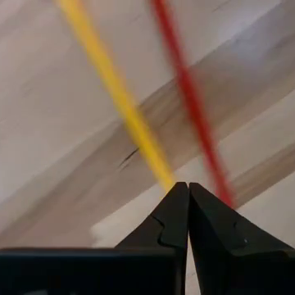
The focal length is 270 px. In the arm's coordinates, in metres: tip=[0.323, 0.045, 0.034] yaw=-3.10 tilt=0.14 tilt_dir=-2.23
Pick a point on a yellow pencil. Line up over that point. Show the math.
Yellow pencil: pixel (118, 94)
Going straight down, the gripper lands at: (178, 163)
Error right in the picture ≈ -0.032 m
Error up in the picture ≈ 0.039 m
Picture right, in the arm's axes = (cos(yaw), sin(yaw)) = (cos(-3.10), sin(-3.10)) = (-0.999, -0.042)
Picture up, in the arm's axes = (-sin(yaw), cos(yaw)) = (0.042, -0.999)
Move = error right × picture right + error up × picture up = -0.032 × (-0.999, -0.042) + 0.039 × (0.042, -0.999) = (0.034, -0.038) m
Target = tip + move = (0.323, 0.045) + (0.034, -0.038) = (0.357, 0.007) m
Length of the move = √(0.034² + (-0.038)²) = 0.051 m
Already lined up (within 0.02 m)? 0.051 ≥ 0.02, so no
